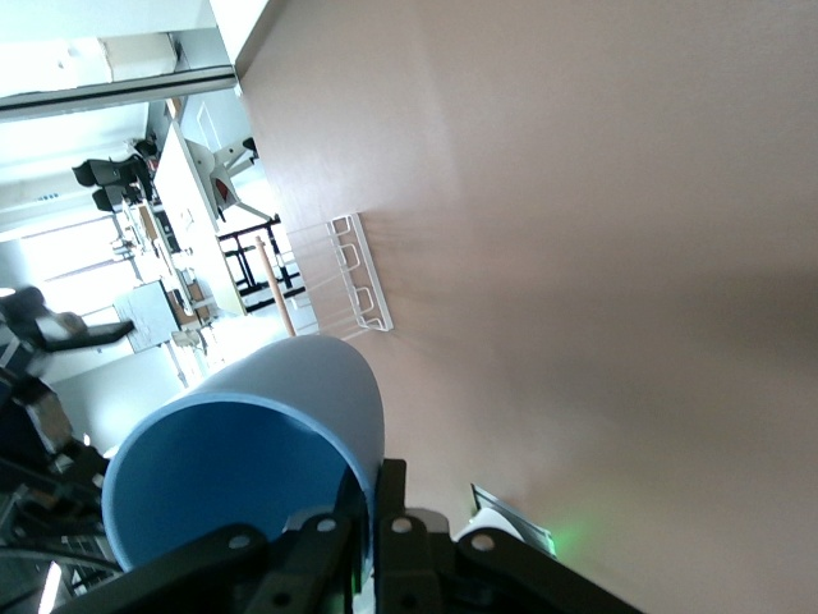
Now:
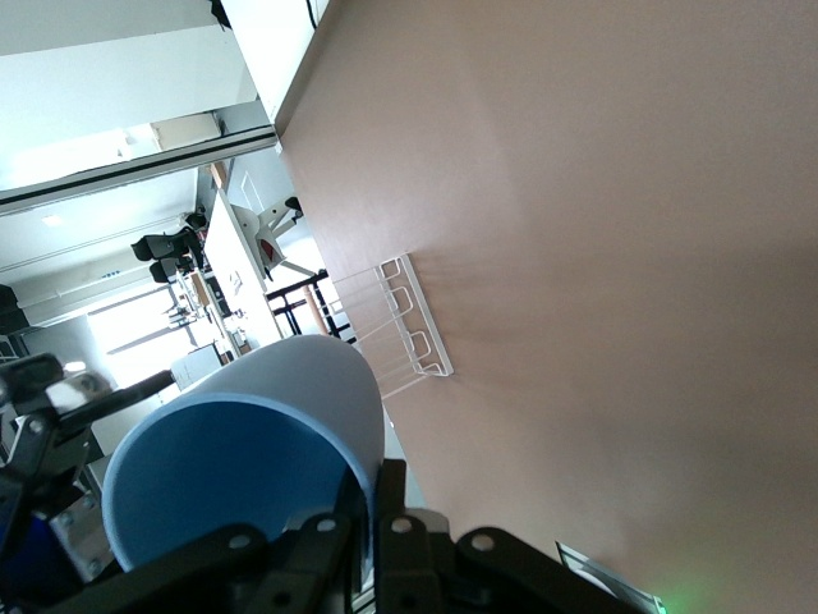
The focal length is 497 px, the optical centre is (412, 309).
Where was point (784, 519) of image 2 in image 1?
[642, 467]
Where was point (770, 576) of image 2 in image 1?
[628, 511]
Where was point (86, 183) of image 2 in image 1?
[26, 107]
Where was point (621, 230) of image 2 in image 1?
[541, 216]
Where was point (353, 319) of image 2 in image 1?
[303, 269]
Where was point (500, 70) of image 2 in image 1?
[451, 55]
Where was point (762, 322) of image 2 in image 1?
[640, 307]
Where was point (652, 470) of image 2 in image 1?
[551, 424]
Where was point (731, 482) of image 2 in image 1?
[608, 436]
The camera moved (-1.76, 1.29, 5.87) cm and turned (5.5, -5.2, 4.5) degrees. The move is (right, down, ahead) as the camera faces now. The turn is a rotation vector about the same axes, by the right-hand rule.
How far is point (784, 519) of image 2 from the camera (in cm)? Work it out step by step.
In image 1: (642, 467)
Lens distortion: small
Corrected for the turn = (642, 467) rotated by (-5.5, 5.2, -4.5) degrees = (724, 509)
Parallax in x = 724 - 784 = -60 px
Pixels from centre = 724 - 412 = 312 px
Depth = (focal length * move right - pixels from centre * move ahead) / parallax = (497 * (-1.76) - 312 * 5.87) / (-60) = (-874.72 - 1831.44) / (-60) = -2706.16 / (-60) = 45.1 cm
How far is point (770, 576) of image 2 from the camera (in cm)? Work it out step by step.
In image 1: (628, 511)
Lens distortion: small
Corrected for the turn = (628, 511) rotated by (-5.5, 5.2, -4.5) degrees = (714, 559)
Parallax in x = 714 - 770 = -56 px
Pixels from centre = 714 - 412 = 302 px
Depth = (focal length * move right - pixels from centre * move ahead) / parallax = (497 * (-1.76) - 302 * 5.87) / (-56) = (-874.72 - 1772.74) / (-56) = -2647.46 / (-56) = 47.3 cm
